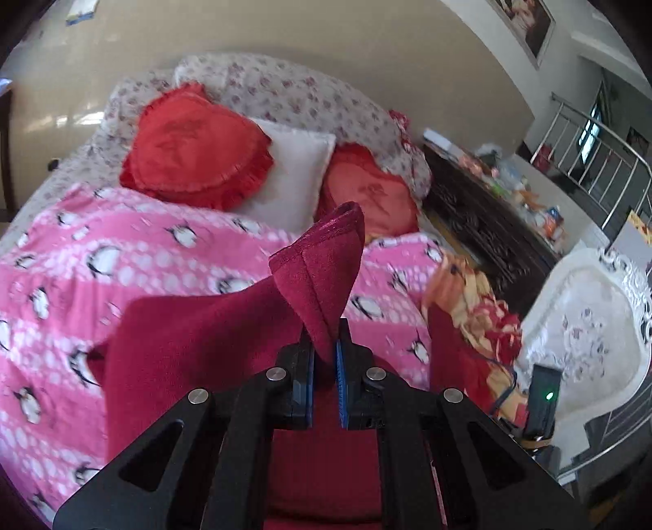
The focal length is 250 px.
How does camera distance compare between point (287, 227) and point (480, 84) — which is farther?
point (480, 84)

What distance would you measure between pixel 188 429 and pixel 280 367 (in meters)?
0.04

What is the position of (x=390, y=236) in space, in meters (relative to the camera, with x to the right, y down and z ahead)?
(0.230, -0.103, 0.823)

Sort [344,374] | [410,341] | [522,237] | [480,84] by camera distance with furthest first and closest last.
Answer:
1. [480,84]
2. [522,237]
3. [410,341]
4. [344,374]

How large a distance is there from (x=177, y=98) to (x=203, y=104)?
104mm

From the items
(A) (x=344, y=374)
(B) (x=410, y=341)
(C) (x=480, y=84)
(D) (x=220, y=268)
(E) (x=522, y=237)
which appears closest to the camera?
(A) (x=344, y=374)

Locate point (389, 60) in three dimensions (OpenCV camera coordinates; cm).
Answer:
(32.7, -101.1, 89.0)

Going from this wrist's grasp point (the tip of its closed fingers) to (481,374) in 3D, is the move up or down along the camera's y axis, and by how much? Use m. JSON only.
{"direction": "down", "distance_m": 0.193}

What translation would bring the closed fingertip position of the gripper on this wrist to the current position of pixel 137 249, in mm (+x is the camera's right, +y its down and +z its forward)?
(-229, -56, 120)

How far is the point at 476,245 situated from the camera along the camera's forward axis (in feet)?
3.34

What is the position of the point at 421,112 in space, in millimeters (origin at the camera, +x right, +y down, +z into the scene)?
(560, -875, 1149)

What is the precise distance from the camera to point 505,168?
121.4 centimetres

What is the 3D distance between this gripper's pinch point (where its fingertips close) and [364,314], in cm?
23.9

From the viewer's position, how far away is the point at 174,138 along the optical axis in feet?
1.57

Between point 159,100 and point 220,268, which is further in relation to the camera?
point 159,100

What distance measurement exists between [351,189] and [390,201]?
0.15 meters

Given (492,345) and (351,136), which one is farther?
(351,136)

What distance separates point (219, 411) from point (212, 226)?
0.33m

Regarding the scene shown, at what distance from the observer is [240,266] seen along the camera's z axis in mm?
332

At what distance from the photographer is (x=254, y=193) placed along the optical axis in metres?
0.60

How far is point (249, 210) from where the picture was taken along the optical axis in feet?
2.00

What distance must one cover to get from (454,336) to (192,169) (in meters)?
0.71

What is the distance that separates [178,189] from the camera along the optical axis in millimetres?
491

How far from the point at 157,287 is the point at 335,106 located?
796 millimetres

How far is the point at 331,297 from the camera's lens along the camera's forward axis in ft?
0.33

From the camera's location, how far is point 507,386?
376 mm

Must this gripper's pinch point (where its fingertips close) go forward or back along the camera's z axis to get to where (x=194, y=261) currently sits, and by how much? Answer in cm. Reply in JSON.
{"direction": "forward", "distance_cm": 15.9}
